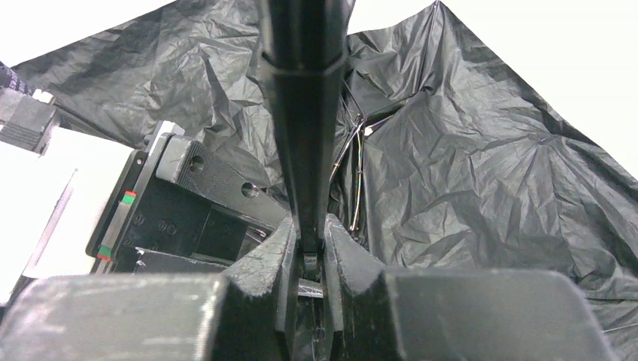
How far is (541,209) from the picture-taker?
0.39 meters

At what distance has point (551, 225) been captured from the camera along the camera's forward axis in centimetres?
38.3

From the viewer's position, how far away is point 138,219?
0.467 ft

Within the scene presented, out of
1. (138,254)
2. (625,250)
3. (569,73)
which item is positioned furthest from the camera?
(569,73)

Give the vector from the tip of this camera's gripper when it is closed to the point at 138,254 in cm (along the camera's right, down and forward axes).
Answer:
(-7.5, 1.4, -0.7)

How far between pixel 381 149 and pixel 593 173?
266mm

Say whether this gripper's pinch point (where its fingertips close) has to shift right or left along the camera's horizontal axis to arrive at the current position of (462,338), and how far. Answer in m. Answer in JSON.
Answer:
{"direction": "right", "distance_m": 0.016}

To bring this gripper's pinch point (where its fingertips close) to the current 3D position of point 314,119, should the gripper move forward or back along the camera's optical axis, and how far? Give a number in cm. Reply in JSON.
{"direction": "back", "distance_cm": 10.1}

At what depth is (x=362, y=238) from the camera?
381 millimetres

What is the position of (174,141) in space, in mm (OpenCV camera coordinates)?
(-65, -18, 149)

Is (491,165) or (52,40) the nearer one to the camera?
(491,165)

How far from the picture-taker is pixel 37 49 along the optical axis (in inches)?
18.96

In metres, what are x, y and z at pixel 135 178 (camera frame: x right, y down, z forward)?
(-0.083, -0.001, 0.148)

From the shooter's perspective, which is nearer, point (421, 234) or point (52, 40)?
point (421, 234)

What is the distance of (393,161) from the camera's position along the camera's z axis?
16.28 inches

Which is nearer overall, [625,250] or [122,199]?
[122,199]

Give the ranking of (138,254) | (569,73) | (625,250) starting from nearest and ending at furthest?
1. (138,254)
2. (625,250)
3. (569,73)

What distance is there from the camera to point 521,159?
0.41m

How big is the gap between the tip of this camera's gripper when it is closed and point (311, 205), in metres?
0.07

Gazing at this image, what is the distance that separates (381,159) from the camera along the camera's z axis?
16.35 inches

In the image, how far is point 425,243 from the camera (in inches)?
14.66

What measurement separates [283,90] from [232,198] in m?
0.13

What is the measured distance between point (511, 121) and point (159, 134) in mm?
444

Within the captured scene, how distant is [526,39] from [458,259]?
0.34 metres

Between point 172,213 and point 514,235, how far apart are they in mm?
379

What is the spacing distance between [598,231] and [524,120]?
0.16 meters

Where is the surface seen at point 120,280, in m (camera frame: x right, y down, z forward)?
(-0.020, 0.010, 0.033)
